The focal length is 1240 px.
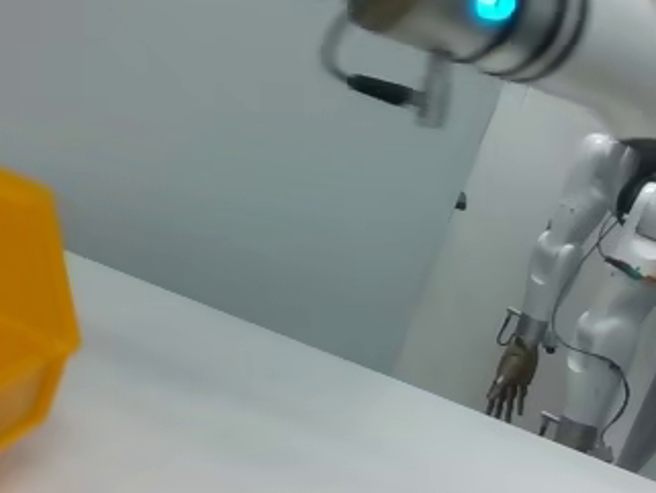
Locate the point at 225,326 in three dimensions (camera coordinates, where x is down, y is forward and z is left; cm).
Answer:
(5.4, 83.5, 6.8)

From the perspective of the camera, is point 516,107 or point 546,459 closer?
point 546,459

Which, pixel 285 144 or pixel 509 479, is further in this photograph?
pixel 285 144

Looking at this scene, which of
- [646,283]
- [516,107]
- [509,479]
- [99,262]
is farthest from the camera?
[516,107]

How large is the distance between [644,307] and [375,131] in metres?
1.071

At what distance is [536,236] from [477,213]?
0.439ft

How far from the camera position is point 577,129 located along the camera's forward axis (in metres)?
2.683

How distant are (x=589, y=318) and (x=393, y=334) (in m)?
0.999

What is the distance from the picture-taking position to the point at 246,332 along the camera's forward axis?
2.760ft

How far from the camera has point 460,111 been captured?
954mm

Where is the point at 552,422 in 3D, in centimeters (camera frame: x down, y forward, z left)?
(26.9, 196.5, -34.0)

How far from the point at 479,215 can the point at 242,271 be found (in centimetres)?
185.6

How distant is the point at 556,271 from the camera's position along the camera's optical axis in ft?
7.993

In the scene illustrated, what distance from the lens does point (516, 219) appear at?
2750 millimetres

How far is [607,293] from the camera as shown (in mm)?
1924

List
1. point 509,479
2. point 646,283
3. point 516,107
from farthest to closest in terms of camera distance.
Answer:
point 516,107
point 646,283
point 509,479

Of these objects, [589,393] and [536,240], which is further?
[536,240]

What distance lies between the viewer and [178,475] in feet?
1.954

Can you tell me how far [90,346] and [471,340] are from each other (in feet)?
7.037

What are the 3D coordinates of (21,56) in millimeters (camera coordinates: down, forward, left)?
(-140, 899, 225)

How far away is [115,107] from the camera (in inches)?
36.03

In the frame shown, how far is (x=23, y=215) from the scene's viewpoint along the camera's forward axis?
52.7cm

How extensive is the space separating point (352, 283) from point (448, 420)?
18.7 centimetres
